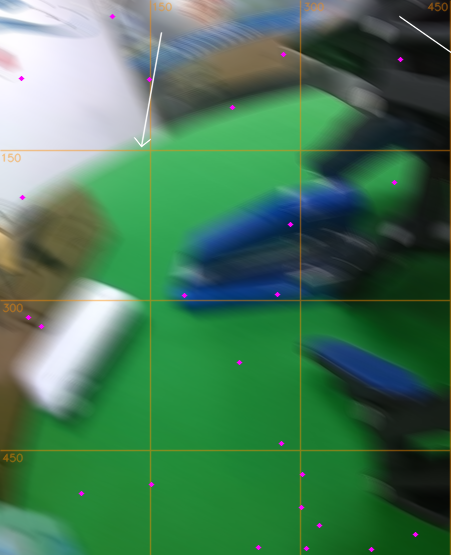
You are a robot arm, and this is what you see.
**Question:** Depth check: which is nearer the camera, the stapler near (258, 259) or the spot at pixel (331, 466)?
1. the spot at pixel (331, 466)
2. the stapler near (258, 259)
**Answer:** 1

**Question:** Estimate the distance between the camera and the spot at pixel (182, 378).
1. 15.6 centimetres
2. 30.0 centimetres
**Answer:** 1

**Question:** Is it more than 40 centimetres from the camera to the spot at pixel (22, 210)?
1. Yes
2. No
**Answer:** 1

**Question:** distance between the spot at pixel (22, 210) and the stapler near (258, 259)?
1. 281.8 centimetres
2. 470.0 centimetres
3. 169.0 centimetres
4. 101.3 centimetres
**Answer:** 4

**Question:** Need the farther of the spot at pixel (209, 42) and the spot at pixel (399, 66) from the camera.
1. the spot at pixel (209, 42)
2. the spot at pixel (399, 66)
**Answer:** 1

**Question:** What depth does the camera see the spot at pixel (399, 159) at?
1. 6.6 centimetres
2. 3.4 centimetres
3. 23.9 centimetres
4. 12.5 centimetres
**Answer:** 3

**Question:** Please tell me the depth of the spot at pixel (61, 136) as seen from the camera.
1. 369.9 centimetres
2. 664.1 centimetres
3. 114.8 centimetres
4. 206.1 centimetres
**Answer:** 3

